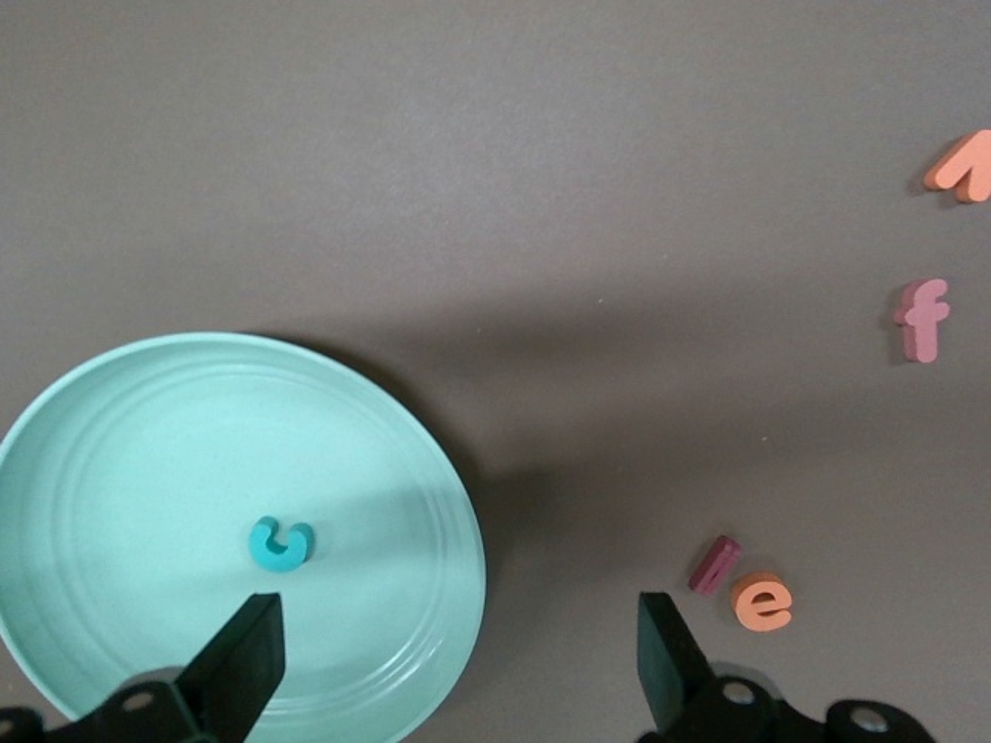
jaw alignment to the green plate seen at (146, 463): left by 136 mm; up by 20 mm
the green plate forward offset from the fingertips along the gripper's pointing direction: 83 mm
